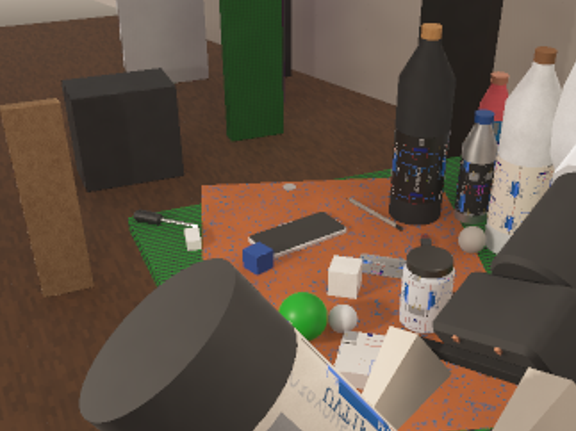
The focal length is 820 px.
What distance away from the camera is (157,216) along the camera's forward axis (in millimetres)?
1358

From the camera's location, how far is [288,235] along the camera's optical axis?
1.322 meters

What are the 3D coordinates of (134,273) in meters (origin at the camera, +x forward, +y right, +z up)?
(2.856, -0.523, -0.203)

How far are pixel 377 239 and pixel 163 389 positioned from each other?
41.02 inches

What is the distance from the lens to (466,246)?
1268mm

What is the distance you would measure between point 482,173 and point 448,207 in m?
0.115

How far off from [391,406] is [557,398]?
120 millimetres

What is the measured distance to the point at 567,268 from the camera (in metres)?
0.416

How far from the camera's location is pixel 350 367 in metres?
1.005

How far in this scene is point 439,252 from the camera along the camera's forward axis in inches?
42.93

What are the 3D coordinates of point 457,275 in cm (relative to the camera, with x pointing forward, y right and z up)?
(123.4, 25.8, -9.0)

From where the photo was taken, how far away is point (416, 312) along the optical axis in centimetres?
108.7

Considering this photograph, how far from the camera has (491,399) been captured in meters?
0.987
